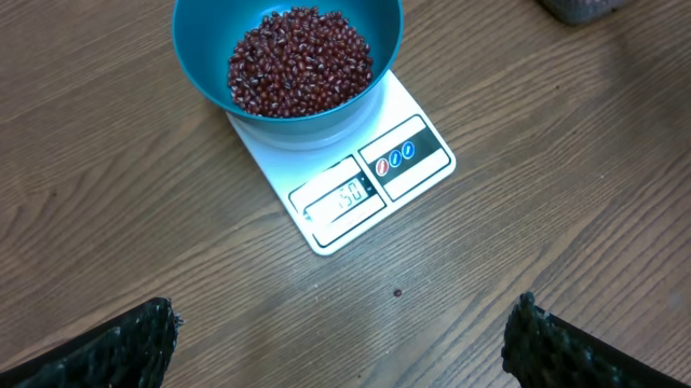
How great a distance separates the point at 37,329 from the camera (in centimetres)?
29.0

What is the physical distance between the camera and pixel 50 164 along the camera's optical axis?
32.9 centimetres

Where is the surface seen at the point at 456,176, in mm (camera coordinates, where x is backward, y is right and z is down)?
(-329, 103, -18)

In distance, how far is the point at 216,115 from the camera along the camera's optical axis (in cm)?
34.4

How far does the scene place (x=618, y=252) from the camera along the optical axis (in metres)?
0.312

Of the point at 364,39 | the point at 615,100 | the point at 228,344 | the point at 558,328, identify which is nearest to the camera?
the point at 558,328

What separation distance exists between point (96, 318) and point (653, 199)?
0.510 metres

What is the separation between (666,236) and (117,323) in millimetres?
417

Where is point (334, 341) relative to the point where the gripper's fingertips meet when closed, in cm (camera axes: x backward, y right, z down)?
(-19.5, -0.9, 8.7)

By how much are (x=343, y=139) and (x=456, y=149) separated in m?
0.110

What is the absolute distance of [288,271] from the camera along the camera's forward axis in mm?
305

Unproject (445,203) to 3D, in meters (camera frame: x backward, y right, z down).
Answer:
(-0.322, 0.091, 0.007)

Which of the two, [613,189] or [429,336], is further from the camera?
[613,189]

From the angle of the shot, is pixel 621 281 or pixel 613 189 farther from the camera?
pixel 613 189

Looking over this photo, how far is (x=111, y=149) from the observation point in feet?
1.095

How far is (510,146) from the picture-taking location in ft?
1.109

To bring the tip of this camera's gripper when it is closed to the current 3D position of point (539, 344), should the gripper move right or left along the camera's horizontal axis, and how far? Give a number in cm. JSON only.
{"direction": "right", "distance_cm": 4.7}

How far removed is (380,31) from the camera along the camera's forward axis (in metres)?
0.290

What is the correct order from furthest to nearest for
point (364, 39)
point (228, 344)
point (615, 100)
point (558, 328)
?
point (615, 100), point (364, 39), point (228, 344), point (558, 328)

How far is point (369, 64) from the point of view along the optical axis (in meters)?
0.302

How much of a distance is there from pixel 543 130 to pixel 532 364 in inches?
12.33

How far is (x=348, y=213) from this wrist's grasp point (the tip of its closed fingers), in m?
0.208

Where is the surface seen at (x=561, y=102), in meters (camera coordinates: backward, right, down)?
(-0.351, 0.217, -0.093)

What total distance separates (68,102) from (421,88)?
354 millimetres

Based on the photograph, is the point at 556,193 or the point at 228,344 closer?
the point at 228,344

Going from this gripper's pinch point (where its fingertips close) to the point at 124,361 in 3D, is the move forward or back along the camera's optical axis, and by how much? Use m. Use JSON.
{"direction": "back", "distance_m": 0.019}

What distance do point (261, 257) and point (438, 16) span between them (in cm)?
31.1
